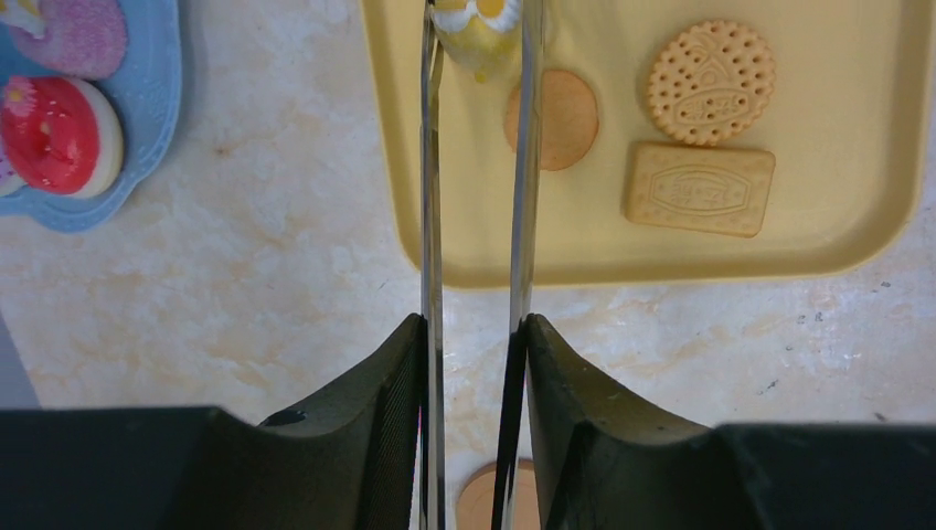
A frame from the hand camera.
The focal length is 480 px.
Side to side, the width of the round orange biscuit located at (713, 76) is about 4.6 centimeters.
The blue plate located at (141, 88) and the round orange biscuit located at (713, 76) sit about 30.0 centimeters from each other.
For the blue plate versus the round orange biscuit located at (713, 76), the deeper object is the blue plate.
